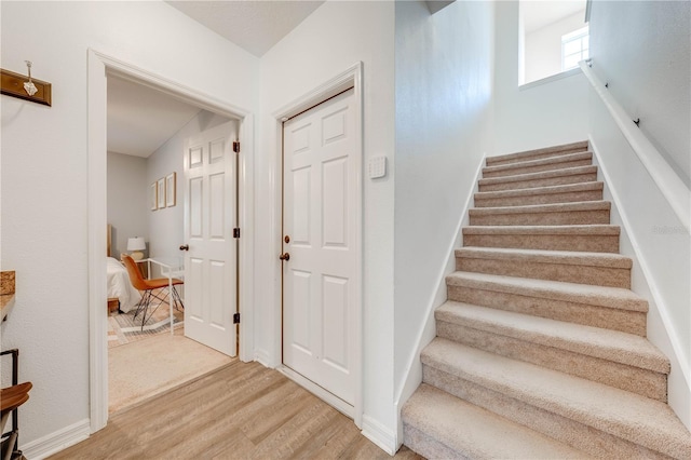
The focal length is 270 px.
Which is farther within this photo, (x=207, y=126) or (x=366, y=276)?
(x=207, y=126)

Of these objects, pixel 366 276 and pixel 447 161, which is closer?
pixel 366 276

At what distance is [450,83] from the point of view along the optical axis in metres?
2.10

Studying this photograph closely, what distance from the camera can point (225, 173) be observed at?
2.37 m

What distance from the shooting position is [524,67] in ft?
14.6

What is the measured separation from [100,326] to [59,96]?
122 cm

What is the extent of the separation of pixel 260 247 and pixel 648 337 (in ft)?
7.75

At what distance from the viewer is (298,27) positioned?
6.36 feet

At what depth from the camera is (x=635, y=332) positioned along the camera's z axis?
1.33 metres

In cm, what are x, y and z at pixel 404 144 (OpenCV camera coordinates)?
(32, -46, 145)

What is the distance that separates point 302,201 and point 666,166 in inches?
76.4

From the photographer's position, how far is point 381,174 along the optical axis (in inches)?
55.0

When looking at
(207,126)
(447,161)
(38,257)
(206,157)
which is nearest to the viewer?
(38,257)

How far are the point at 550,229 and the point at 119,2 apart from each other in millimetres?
3076

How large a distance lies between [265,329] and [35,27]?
7.13 feet

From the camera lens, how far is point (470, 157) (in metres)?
2.60

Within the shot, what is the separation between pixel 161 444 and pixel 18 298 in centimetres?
99

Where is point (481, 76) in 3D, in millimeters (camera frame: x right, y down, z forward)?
(1550, -1760, 3072)

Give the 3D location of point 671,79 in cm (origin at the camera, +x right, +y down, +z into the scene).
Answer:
(158, -73, 130)

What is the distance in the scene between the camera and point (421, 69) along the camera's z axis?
163 centimetres

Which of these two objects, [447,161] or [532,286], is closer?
[532,286]

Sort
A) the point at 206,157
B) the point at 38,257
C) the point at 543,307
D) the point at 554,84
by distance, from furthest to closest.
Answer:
the point at 554,84
the point at 206,157
the point at 543,307
the point at 38,257

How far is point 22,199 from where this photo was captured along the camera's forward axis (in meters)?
1.27
